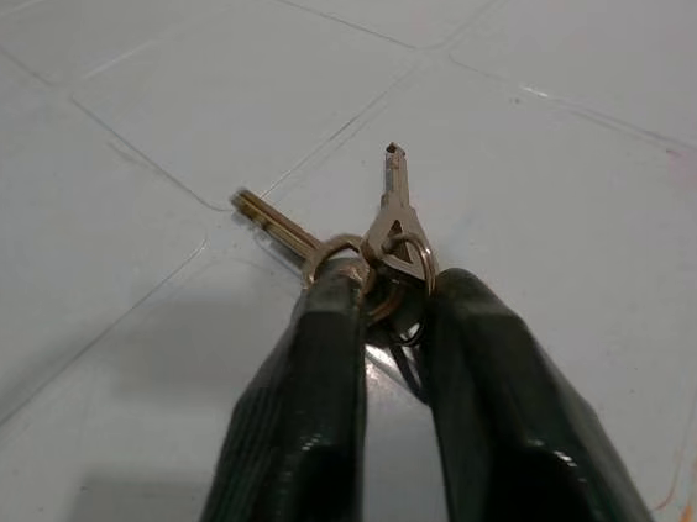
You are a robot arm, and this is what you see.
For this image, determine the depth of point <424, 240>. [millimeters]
It's 124 millimeters away.
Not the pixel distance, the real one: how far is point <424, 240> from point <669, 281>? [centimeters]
Estimated: 5.6 centimeters.
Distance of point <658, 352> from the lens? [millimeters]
About 103 millimeters.
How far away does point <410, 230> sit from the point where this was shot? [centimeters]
The camera is 12.7 centimeters from point <410, 230>.
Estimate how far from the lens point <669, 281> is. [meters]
It's roughly 0.115 meters from the lens.
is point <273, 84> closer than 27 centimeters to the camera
yes
